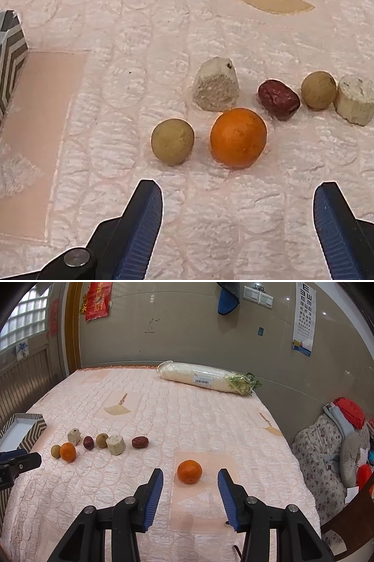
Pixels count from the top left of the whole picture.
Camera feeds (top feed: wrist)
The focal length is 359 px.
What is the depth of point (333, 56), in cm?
27.8
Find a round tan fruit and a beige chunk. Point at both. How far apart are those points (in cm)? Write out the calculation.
Round tan fruit: pixel (172, 140), depth ≈ 18.7 cm
Beige chunk: pixel (216, 91), depth ≈ 21.7 cm
Difference across the image ≈ 3.5 cm
Depth difference = 21.7 − 18.7 = 3.0 cm
Straight-line distance = √(difference across the image² + depth difference²) = √(3.5² + 3.0²) = 4.6 cm
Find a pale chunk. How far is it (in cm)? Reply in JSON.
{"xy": [357, 100], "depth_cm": 22.7}
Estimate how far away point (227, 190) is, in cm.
19.5
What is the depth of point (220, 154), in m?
0.19
